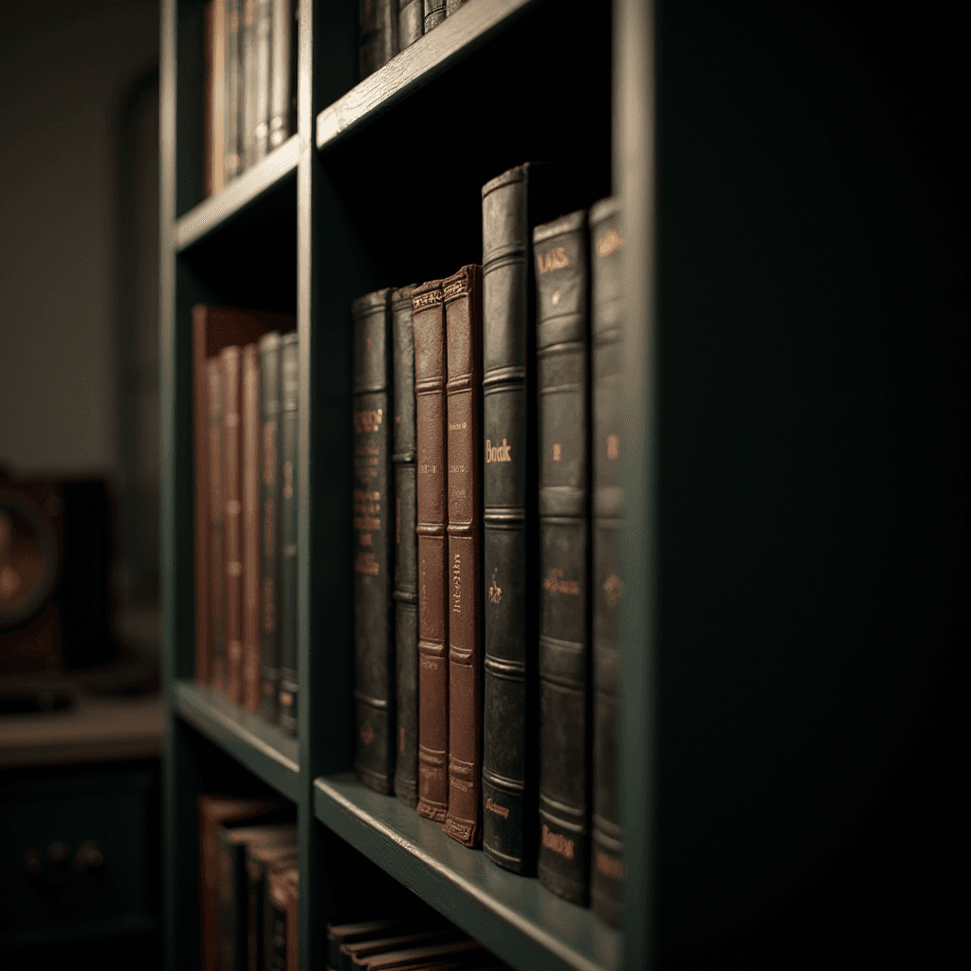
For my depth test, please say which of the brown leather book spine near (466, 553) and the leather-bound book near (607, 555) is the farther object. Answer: The more distant is the brown leather book spine.
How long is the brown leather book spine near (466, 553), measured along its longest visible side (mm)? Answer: I make the brown leather book spine near (466, 553) about 220 millimetres.
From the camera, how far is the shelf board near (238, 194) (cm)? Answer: It's roughly 66.1 centimetres from the lens.
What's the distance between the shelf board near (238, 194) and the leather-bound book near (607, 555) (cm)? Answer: That's roughly 33.1 centimetres.
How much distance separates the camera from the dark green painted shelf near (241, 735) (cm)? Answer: Estimated at 64.8 centimetres.
